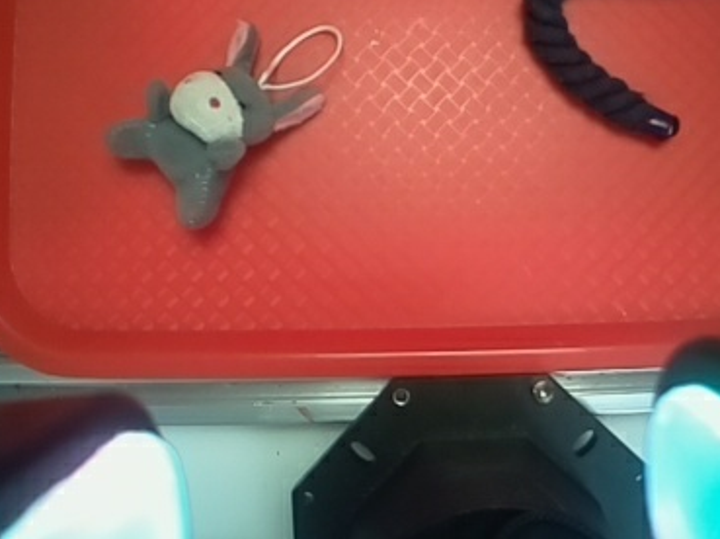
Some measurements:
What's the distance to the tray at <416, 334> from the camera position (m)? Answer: 0.284 m.
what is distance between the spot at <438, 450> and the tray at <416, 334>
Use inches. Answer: 1.9 in.
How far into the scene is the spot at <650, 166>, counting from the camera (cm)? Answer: 27.5 cm.
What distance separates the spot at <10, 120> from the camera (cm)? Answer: 30.2 cm.
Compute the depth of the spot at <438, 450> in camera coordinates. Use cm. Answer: 26.0 cm.
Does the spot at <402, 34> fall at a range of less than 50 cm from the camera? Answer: Yep.
